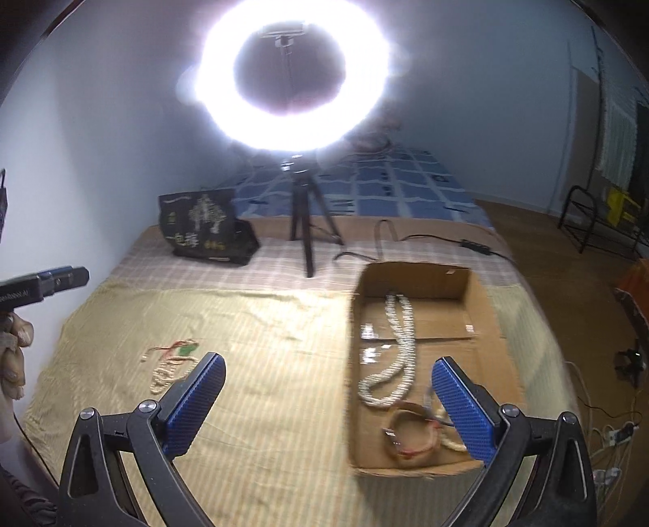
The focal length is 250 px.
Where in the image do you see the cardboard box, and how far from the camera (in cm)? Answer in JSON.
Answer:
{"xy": [483, 324], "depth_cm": 27.6}

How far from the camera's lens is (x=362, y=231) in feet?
1.754

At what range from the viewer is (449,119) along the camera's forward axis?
120.9 centimetres

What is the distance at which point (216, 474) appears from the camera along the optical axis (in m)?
0.190

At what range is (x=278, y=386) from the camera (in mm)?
277

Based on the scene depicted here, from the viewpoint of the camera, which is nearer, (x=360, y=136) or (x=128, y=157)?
(x=128, y=157)

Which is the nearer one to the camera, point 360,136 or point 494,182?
point 360,136

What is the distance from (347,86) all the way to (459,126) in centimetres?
146.9

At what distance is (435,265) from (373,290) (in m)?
0.097

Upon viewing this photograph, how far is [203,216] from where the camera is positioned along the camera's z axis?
1.424 feet

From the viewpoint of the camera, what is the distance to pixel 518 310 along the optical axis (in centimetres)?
31.7

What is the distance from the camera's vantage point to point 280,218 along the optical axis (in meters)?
0.604

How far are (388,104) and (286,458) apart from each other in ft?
3.988

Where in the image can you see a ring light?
(292, 77)

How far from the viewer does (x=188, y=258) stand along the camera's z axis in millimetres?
501

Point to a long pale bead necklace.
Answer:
(408, 350)

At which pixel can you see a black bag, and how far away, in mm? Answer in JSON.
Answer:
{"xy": [203, 227], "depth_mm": 445}

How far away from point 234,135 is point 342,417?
0.421 m

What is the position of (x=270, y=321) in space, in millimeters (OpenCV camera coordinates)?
(-81, 58, 355)

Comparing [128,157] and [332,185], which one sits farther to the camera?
[332,185]

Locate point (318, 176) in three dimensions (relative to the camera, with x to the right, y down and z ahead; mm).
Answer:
(-30, -404, 899)
